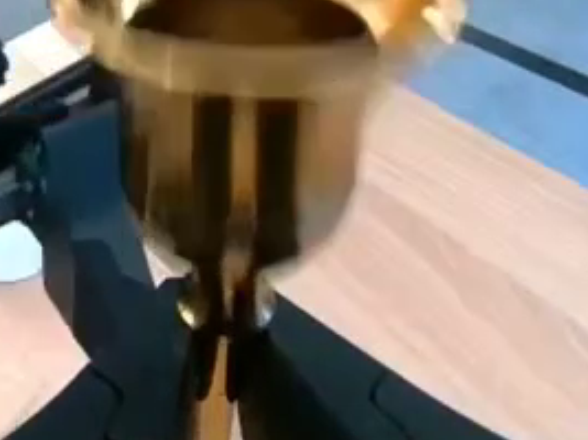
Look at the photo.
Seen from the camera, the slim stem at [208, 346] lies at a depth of 9.2 centimetres.
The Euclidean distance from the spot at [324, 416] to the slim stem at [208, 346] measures 2.6 centimetres.
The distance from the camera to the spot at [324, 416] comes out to 7.0 centimetres.
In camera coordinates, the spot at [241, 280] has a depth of 8.7 centimetres.
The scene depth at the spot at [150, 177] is 8.2 centimetres.
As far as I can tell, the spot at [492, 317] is 36.7 centimetres from the camera.
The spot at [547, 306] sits 37.1 centimetres from the camera.
